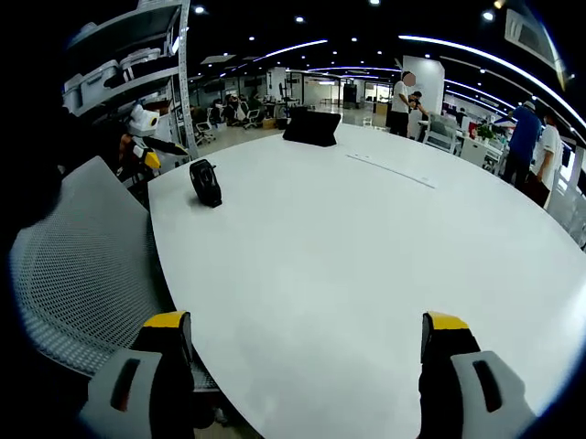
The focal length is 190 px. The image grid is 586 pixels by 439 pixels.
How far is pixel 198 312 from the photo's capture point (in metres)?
0.20

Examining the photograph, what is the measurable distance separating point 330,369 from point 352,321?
0.06 m

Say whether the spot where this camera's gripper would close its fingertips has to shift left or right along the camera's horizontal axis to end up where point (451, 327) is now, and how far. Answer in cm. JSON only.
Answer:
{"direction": "right", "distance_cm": 7.3}

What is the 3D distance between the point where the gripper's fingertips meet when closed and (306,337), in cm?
7.6

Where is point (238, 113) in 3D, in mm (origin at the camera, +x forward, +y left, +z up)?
(4322, 1597, 2900)

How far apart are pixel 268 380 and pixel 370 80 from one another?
692.2 cm

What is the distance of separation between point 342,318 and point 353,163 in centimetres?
47.3

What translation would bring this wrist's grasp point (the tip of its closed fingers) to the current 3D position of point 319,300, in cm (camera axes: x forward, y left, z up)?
(8.7, -1.9, -2.6)

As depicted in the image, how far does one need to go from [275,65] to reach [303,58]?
94.8 centimetres

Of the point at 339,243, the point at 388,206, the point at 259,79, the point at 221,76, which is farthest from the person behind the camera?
the point at 259,79

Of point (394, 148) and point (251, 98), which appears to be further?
point (251, 98)

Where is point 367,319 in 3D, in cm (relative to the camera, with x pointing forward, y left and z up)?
(18.8, -7.6, -10.6)

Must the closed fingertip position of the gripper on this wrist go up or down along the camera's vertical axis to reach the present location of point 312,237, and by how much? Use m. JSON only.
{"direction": "up", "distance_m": 0.042}

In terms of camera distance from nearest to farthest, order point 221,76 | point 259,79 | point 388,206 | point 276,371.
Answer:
point 276,371
point 388,206
point 221,76
point 259,79

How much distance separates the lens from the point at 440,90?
296.8 cm

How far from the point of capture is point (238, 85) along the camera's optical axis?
4.76 meters

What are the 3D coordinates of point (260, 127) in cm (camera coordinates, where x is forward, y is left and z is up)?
(445.3, 99.4, 247.2)

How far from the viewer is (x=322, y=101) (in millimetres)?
5169

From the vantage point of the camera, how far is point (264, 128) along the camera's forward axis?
4334mm

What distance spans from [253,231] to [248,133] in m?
4.34

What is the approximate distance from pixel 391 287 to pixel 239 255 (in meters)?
0.21

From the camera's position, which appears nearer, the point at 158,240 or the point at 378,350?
the point at 378,350

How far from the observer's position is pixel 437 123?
1939 millimetres

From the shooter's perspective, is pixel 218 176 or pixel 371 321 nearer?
pixel 371 321

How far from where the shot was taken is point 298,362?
0.15 metres

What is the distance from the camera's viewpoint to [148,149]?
1.030ft

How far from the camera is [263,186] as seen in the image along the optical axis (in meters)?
0.44
